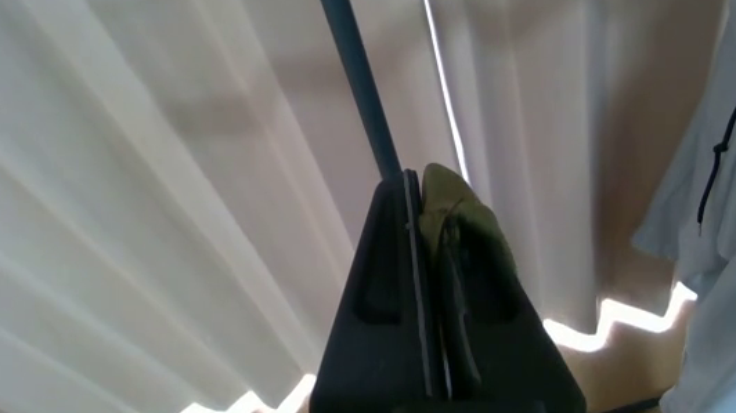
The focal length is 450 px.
Q: Is it more than 20cm from the camera to pixel (98, 18)? (Y/N)
A: Y
Q: Is it more than 100cm from the camera to pixel (303, 252)? (Y/N)
A: N
Q: Is it more than 200cm from the camera to pixel (258, 257)? (Y/N)
A: N
Q: Is it more than 100cm from the camera to pixel (115, 86)? (Y/N)
A: N
